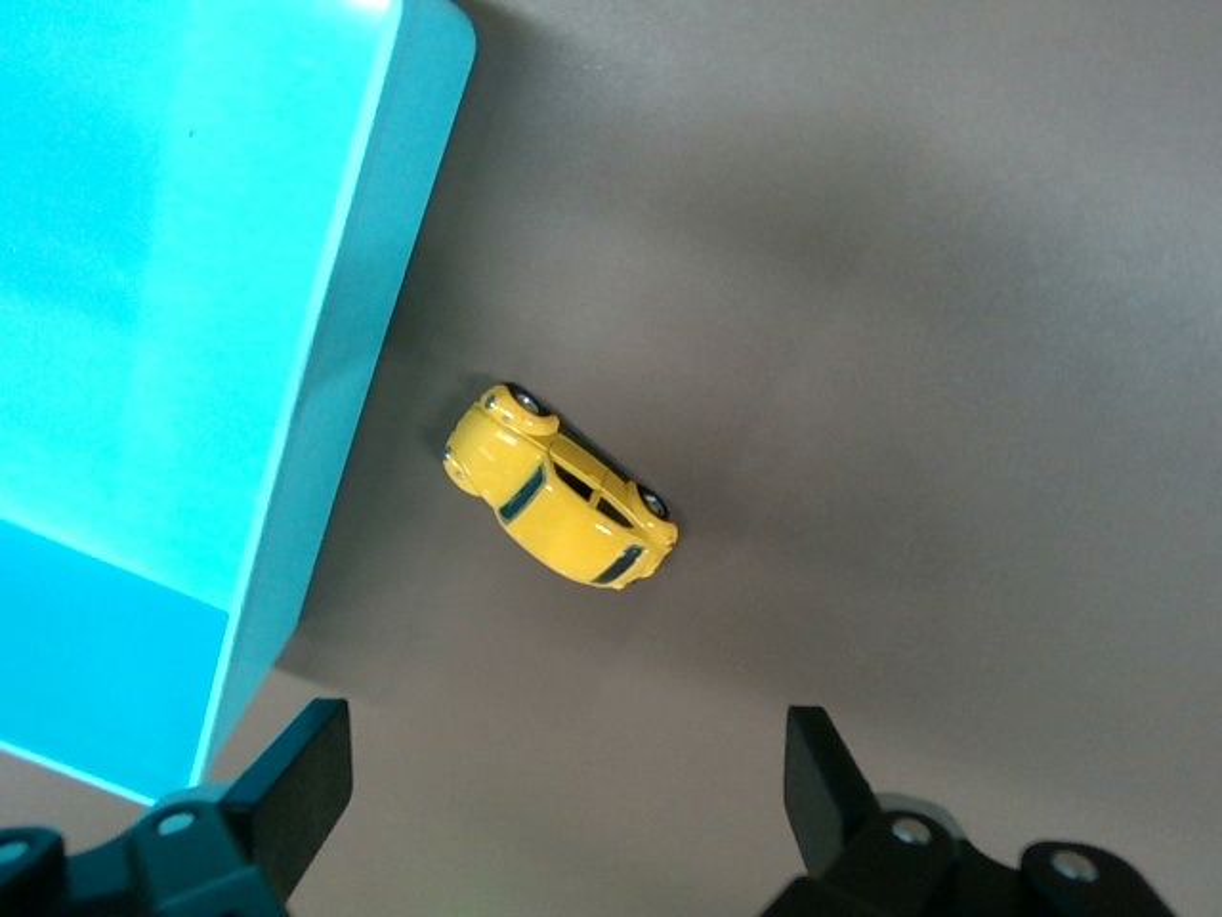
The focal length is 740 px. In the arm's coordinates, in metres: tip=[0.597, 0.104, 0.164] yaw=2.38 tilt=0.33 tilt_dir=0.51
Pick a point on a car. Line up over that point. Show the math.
Car: pixel (562, 512)
Going straight down, the gripper lands at: (631, 453)
Error right in the image ≈ -0.024 m
Error up in the image ≈ -0.011 m
Image right, in the arm's axes = (cos(yaw), sin(yaw)) = (cos(2.38), sin(2.38)) = (-0.724, 0.690)
Image up, in the arm's axes = (-sin(yaw), cos(yaw)) = (-0.690, -0.724)
Move = error right * image right + error up * image up = -0.024 * (-0.724, 0.690) + (-0.011) * (-0.690, -0.724) = (0.025, -0.009) m
New position = tip + move = (0.597, 0.104) + (0.025, -0.009) = (0.622, 0.095) m
Length of the move = sqrt(0.025^2 + (-0.009)^2) = 0.027 m
Lined up to begin with (within 0.02 m)? 0.027 >= 0.02, so no
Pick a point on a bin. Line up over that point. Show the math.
Bin: pixel (193, 287)
Going straight down, the gripper lands at: (631, 453)
Error right in the image ≈ -0.179 m
Error up in the image ≈ 0.074 m
Image right, in the arm's axes = (cos(yaw), sin(yaw)) = (cos(2.38), sin(2.38)) = (-0.724, 0.690)
Image up, in the arm's axes = (-sin(yaw), cos(yaw)) = (-0.690, -0.724)
Move = error right * image right + error up * image up = -0.179 * (-0.724, 0.690) + 0.074 * (-0.690, -0.724) = (0.079, -0.177) m
New position = tip + move = (0.597, 0.104) + (0.079, -0.177) = (0.676, -0.073) m
Length of the move = sqrt(0.079^2 + (-0.177)^2) = 0.194 m
Lined up to begin with (within 0.02 m)? 0.194 >= 0.02, so no
